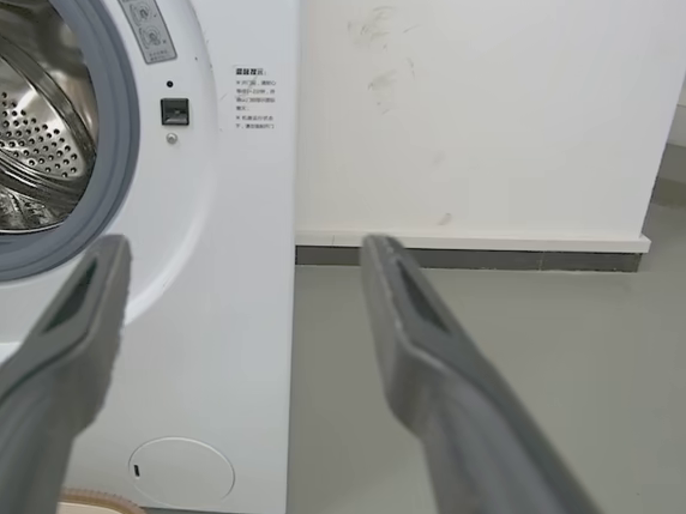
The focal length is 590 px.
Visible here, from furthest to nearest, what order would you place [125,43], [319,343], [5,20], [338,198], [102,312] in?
1. [338,198]
2. [319,343]
3. [5,20]
4. [125,43]
5. [102,312]

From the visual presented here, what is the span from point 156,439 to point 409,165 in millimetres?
685

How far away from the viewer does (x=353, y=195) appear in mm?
1118

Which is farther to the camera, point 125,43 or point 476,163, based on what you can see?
point 476,163

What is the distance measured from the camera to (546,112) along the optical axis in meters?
1.069

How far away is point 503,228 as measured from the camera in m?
1.171

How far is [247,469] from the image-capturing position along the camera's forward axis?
2.053ft

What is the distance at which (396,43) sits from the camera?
0.989m

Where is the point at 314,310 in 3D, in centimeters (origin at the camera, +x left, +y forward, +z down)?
(5.4, 105.1, 9.3)

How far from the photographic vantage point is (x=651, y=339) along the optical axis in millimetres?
1059

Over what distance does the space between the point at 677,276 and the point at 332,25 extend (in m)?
0.812

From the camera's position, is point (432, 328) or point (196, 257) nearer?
point (432, 328)

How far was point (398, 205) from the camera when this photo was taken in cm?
113.4

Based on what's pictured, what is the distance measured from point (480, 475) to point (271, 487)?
61.3 cm

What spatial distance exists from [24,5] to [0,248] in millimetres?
406

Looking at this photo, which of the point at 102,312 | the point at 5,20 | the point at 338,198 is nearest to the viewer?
the point at 102,312

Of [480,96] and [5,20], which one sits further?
[480,96]

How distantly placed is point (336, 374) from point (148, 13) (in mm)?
634

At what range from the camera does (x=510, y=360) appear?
98.1cm

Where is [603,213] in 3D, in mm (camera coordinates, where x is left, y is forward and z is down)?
(-466, 1174, -82)

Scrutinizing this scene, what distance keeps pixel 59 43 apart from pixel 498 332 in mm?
819

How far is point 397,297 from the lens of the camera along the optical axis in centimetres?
9.8

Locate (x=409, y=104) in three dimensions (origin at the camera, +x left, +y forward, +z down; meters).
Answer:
(-0.110, 1.043, -0.264)
